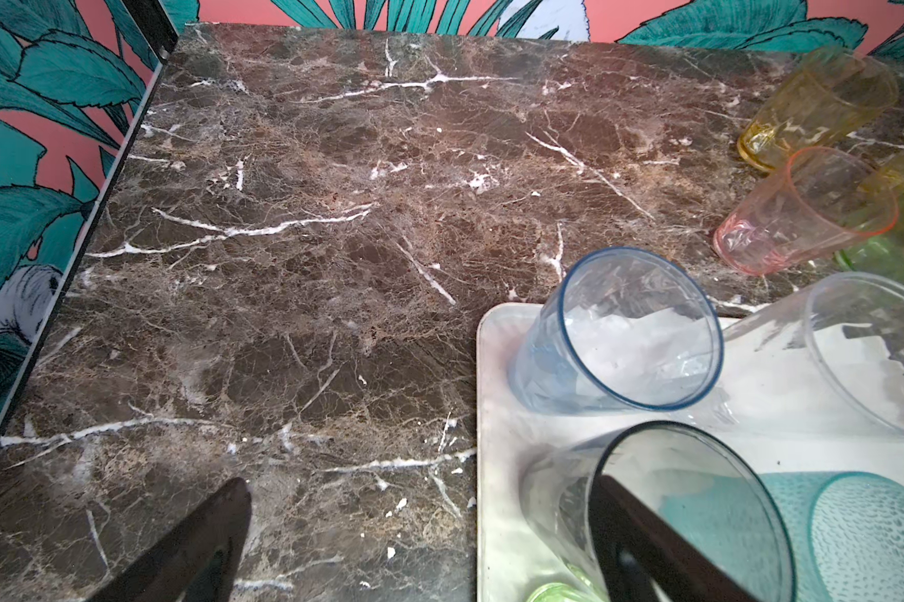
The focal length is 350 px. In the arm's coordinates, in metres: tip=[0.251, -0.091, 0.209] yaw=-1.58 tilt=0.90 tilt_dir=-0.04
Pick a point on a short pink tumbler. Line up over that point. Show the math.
Short pink tumbler: at (808, 229)
Where the gripper would land: (401, 479)
Gap right in the picture ≈ 0.327 m
Gap up in the picture ≈ 0.170 m
Picture right, in the arm's axes = (cos(yaw), sin(yaw)) = (cos(-1.58), sin(-1.58)) = (-0.009, -1.000)
Picture up, in the arm's axes = (-sin(yaw), cos(yaw)) = (1.000, -0.009)
Move = gap right × picture right + gap up × picture up = 0.327 × (-0.009, -1.000) + 0.170 × (1.000, -0.009) = (0.167, -0.329) m
New position = tip + move = (0.251, -0.091) + (0.167, -0.329) = (0.418, -0.420) m
Length of the move = √(0.167² + (-0.329)²) = 0.369 m
Lined up before moving (within 0.02 m)? 0.369 ≥ 0.02, so no
